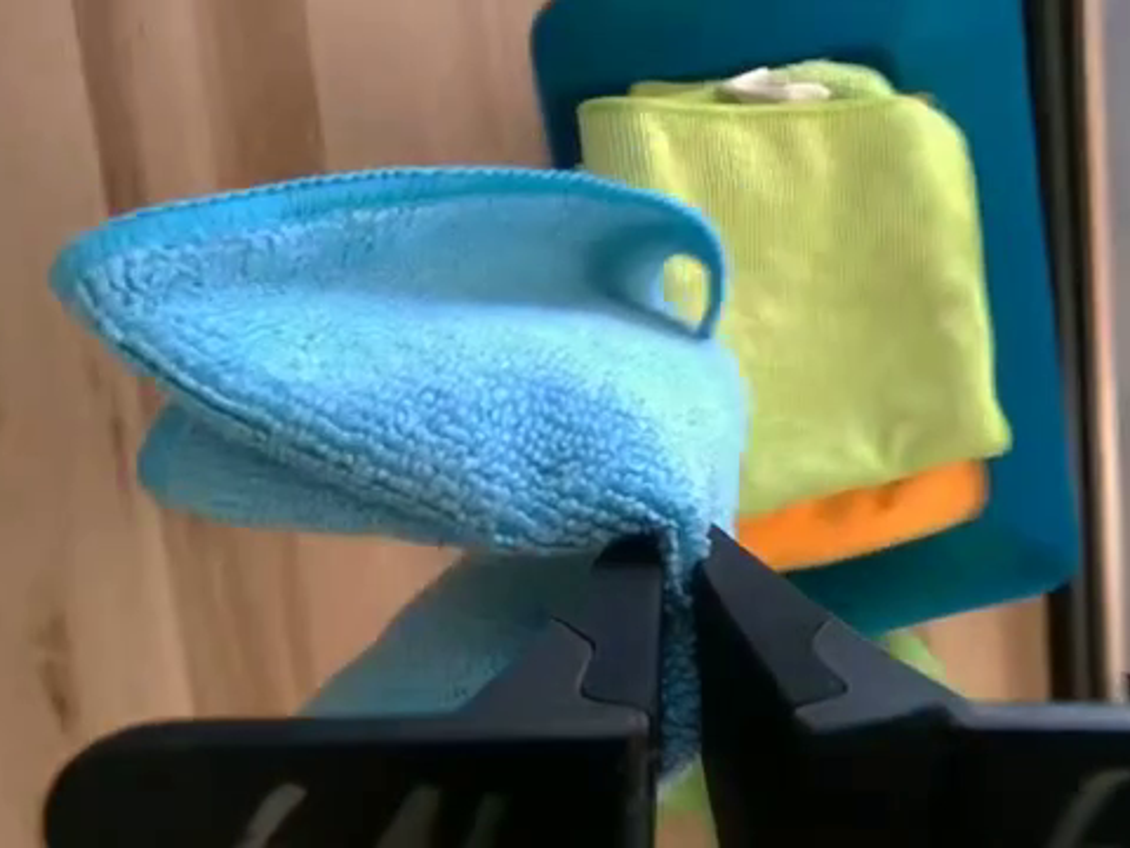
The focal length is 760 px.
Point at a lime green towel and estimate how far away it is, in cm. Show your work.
Pixel: (832, 180)
Edge pixels: (763, 104), (858, 486)
Size in pixels = sqrt((858 - 763)^2 + (486 - 104)^2) = 394 px
Physical size ≈ 14.3 cm
Distance = focal length * physical size / size in pixels = 760 * 14.3 / 394 = 27.6 cm
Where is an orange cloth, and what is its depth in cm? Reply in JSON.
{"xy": [841, 526], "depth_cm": 31.4}
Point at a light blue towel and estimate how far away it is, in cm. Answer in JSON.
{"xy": [439, 378], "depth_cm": 10.4}
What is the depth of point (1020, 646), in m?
0.392
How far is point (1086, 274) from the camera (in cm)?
34.0
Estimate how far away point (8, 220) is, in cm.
30.2
